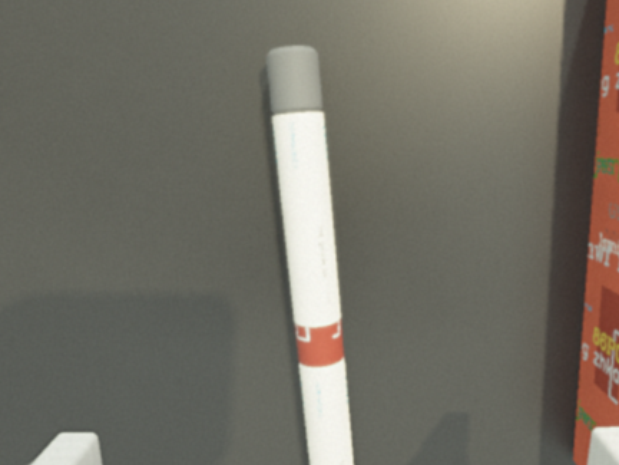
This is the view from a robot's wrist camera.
The z-distance from the camera to the point at x=457, y=48 is 11.2 cm.
From the viewpoint of this photo, the pen at x=314, y=280 is 11.1 cm away.
The point at x=178, y=128 and the pen at x=314, y=280 are 4.4 cm apart.
